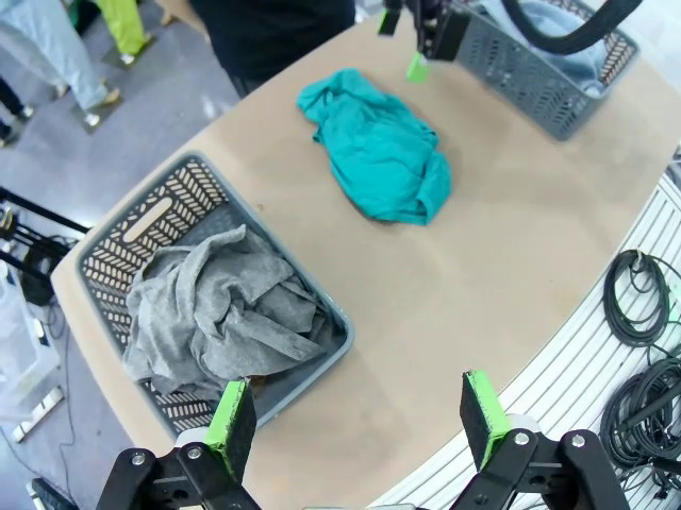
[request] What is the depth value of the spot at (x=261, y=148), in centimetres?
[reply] 56.8 cm
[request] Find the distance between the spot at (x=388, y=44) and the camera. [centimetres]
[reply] 60.7 cm
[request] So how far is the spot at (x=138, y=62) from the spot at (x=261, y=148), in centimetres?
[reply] 193.2 cm
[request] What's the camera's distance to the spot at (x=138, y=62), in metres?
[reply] 1.851 m
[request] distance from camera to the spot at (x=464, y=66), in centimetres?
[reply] 57.8 cm
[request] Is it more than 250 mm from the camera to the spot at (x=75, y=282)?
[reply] yes
